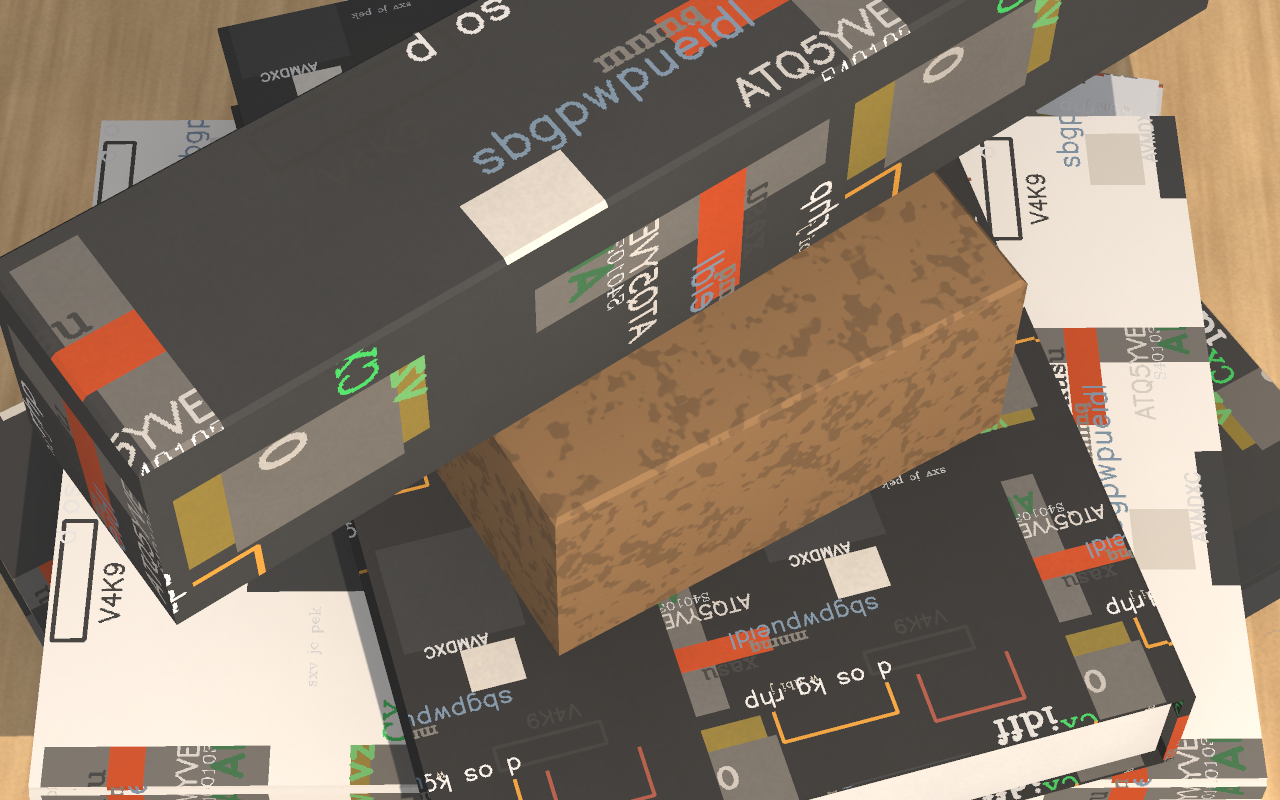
* **point (115, 374) depth estimate:** 39 centimetres
* **point (1044, 721) camera range:** 45 centimetres
* **point (1230, 422) camera range:** 53 centimetres
* **camera-to-point (50, 438) distance:** 42 centimetres
* **distance camera to point (447, 6):** 53 centimetres
